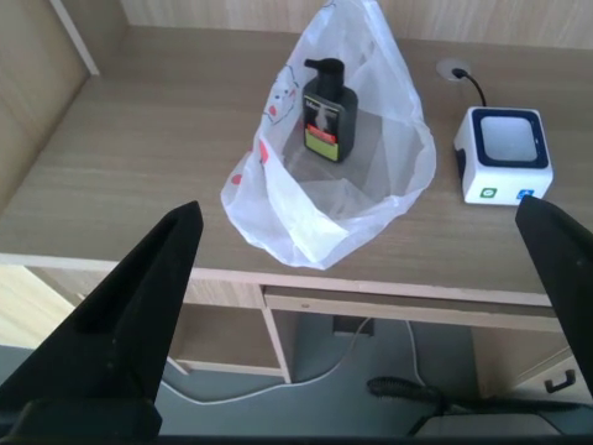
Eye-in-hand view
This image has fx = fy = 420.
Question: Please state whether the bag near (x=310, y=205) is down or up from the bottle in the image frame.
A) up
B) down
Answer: B)

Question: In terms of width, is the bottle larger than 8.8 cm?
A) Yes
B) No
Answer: B)

